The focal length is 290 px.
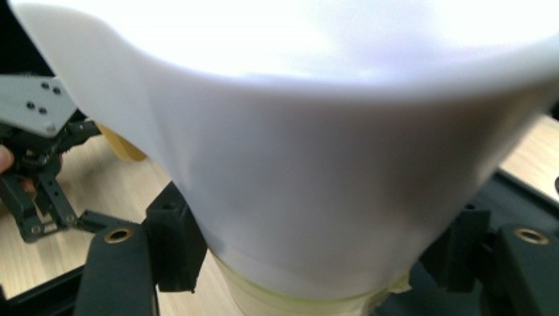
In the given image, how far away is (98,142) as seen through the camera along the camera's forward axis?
0.33 m

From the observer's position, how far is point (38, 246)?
0.26 meters

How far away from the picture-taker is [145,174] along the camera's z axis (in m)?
0.30

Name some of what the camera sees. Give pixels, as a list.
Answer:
- cup (317, 165)

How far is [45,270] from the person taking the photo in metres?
0.25

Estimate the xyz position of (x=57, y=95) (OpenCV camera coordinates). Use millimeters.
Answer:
(-164, -46, 210)

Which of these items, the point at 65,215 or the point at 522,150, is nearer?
the point at 65,215

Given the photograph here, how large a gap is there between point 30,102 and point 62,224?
100 millimetres

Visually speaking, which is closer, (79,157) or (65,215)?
(65,215)

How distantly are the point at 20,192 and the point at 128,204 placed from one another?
0.08 m

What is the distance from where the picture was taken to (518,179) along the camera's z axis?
285 mm

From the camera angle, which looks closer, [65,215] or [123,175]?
[65,215]

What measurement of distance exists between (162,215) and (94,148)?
31.9cm

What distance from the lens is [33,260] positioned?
256 millimetres

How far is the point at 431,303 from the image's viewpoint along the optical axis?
217 mm

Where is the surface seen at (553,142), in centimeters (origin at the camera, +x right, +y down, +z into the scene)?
(31.2, -1.7, 32.4)

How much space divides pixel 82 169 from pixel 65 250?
9.0 cm

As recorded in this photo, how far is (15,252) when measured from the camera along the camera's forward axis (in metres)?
0.26
